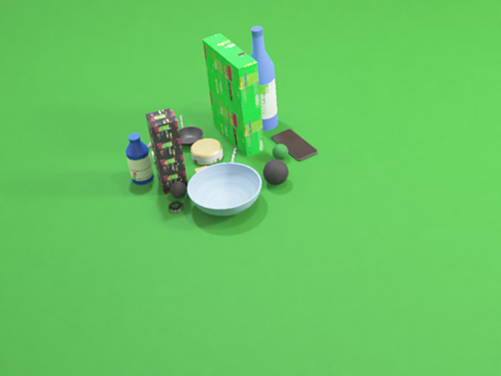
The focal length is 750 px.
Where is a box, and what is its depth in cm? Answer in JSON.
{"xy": [234, 94], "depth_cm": 196.5}
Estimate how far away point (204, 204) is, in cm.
189.4
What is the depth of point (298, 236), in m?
1.78
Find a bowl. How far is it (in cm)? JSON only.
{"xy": [190, 135], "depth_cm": 214.5}
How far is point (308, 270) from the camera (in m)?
1.69
